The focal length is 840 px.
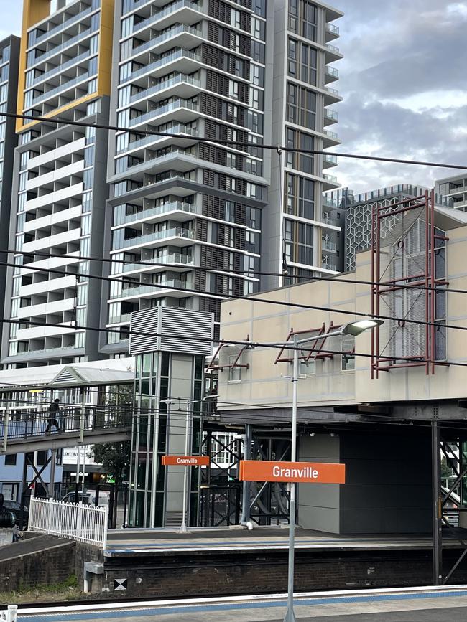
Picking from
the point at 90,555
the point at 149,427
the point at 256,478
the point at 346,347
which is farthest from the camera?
the point at 149,427

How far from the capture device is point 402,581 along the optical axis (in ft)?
105

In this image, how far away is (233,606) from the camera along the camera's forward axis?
66.3ft

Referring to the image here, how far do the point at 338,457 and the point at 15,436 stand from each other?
20128mm

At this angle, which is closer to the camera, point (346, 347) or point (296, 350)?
point (296, 350)

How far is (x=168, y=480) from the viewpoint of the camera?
43.7 m

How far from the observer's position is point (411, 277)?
29.4m

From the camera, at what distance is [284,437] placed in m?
41.2

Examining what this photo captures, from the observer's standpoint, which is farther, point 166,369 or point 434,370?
point 166,369

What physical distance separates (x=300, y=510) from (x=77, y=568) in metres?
13.3

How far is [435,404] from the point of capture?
29.9 meters

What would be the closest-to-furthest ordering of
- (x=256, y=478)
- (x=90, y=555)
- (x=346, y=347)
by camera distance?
(x=256, y=478) < (x=90, y=555) < (x=346, y=347)

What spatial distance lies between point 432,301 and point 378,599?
10797mm

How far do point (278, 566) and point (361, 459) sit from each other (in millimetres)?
9134

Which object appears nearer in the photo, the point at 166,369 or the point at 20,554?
the point at 20,554

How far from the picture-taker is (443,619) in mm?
19328

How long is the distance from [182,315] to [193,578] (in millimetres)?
21355

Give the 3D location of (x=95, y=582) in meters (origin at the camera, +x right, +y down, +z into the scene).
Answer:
(-4.36, 8.64, 26.77)

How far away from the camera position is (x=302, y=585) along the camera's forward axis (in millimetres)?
29844

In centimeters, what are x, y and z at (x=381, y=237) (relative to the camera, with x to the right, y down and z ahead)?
(553, -277, 3161)

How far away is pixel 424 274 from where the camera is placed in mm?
29172

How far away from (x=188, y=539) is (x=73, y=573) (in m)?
4.61

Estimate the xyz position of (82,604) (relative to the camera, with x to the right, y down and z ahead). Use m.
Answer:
(-4.40, 8.55, 24.55)
